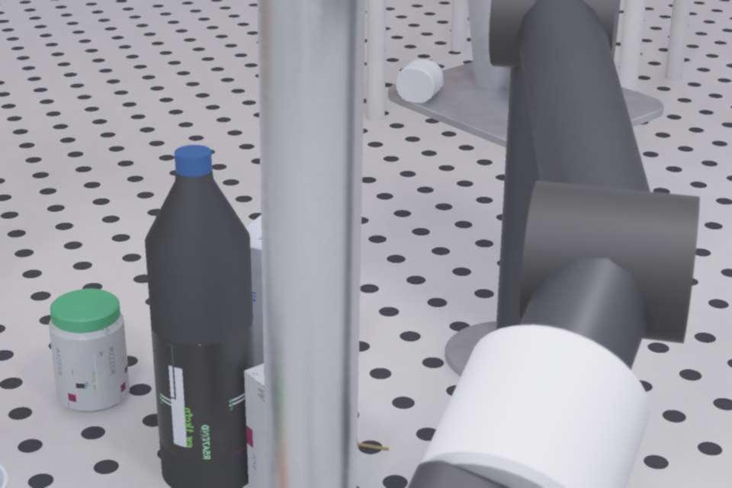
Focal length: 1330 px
what is distance of the spot at pixel (x=671, y=325) to the camera
Give it in m. Number only. -> 0.55
Camera distance of the jar at (x=88, y=350) (m)? Number only. -> 1.26
Which object, the charger at (x=419, y=81) or the spot at pixel (x=191, y=171), has more distance to the camera? -> charger at (x=419, y=81)
How far back from the lens is the bottle at (x=200, y=328) (m)? Number only. -> 1.10
